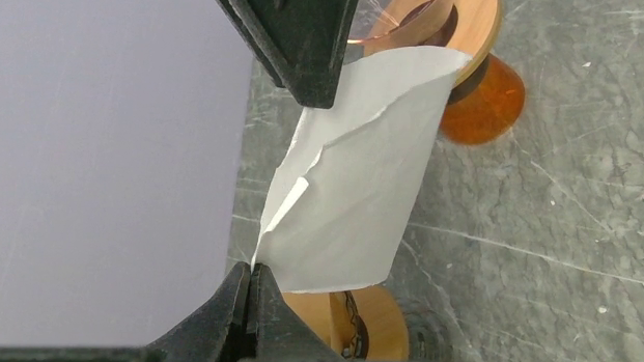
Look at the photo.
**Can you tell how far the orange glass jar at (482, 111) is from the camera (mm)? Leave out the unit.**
424

